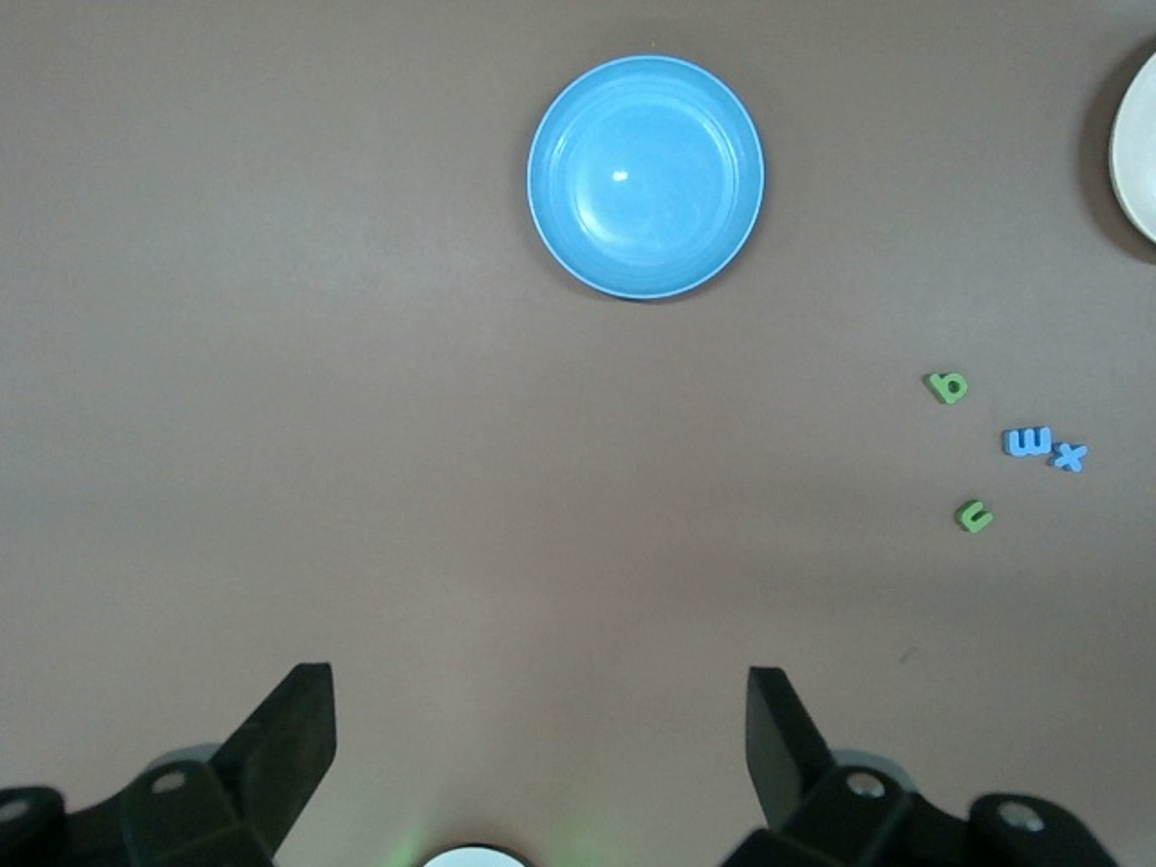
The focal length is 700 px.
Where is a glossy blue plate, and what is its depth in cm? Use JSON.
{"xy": [647, 172], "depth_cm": 60.7}
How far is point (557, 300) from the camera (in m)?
0.631
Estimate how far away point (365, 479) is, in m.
0.658
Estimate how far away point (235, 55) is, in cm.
61.3
